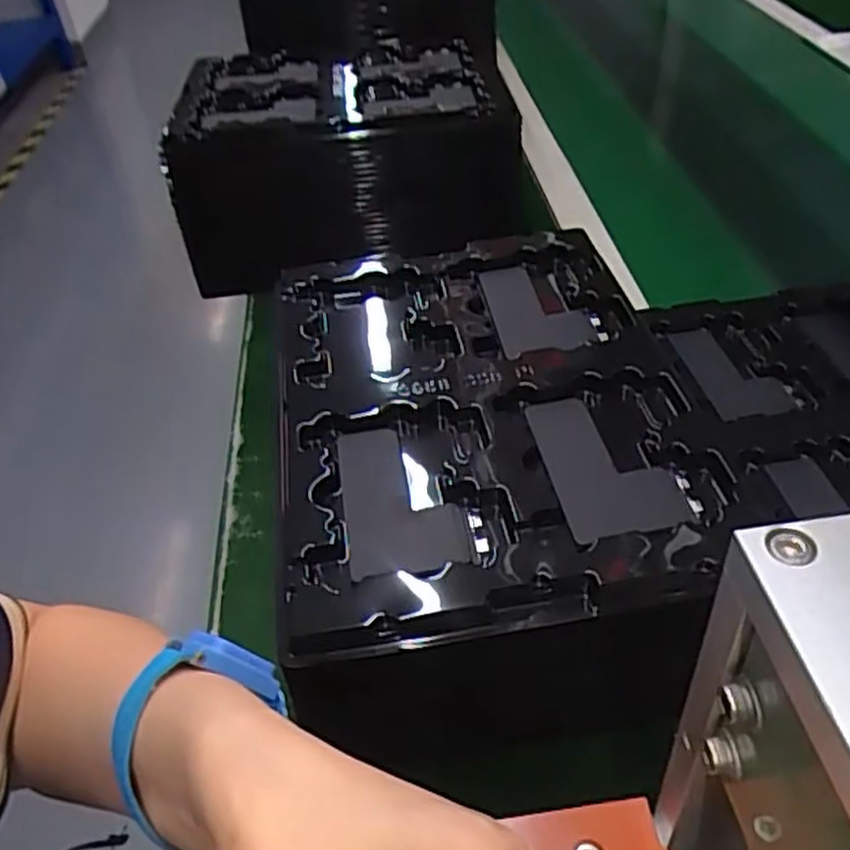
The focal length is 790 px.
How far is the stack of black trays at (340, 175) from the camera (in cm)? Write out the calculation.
Opposite edges: (169, 192), (518, 113)
Physical size ≈ 34.8 cm
Apparent size = √((518 − 169)² + (192 − 113)²) = 358 px
Distance from the camera = focal length × physical size / apparent size = 790 × 34.8 / 358 = 76.8 cm
